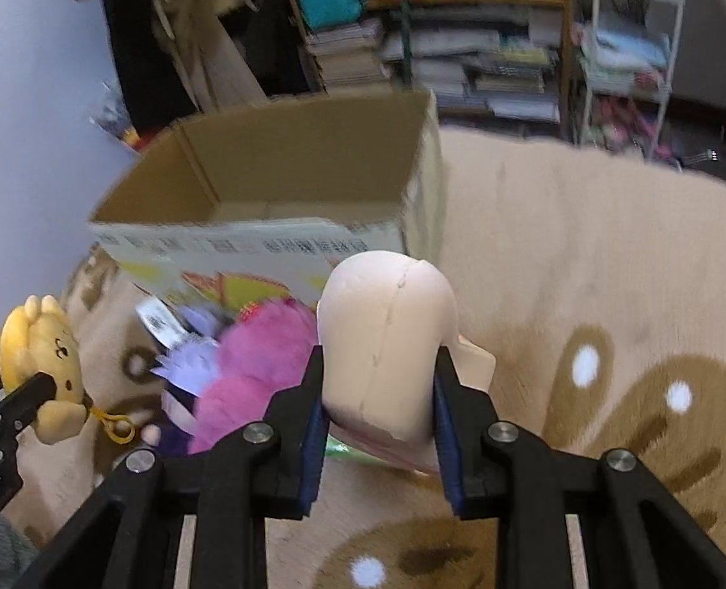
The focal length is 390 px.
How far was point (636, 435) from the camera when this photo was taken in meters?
0.193

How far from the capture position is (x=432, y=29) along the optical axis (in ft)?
2.701

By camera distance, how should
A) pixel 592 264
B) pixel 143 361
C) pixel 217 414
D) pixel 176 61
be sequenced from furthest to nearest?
pixel 176 61 > pixel 143 361 > pixel 592 264 > pixel 217 414

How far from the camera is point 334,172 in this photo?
1.080ft

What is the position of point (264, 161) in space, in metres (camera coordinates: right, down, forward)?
(-0.091, -0.119, 0.337)

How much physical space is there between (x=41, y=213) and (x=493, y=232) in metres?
1.220

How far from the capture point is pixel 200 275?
25.0cm

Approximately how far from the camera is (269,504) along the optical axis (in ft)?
0.218

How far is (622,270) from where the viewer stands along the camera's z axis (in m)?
0.254

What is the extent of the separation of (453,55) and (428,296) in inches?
38.01

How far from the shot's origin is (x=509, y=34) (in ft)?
2.556

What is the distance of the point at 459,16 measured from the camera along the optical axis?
764 millimetres

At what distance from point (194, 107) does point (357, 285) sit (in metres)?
1.104

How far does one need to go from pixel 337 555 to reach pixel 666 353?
251 mm

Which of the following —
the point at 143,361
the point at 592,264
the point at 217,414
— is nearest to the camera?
the point at 217,414

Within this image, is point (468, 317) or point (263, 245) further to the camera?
point (468, 317)

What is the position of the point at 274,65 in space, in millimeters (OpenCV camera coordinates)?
(-273, -674, 1012)

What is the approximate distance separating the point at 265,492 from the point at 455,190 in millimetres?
319

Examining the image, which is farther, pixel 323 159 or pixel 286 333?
pixel 323 159

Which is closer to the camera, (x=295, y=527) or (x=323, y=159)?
(x=295, y=527)

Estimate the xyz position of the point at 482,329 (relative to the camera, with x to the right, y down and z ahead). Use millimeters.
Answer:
(81, 25, 260)

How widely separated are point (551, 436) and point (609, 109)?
0.984 m

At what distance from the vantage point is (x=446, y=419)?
0.277 feet
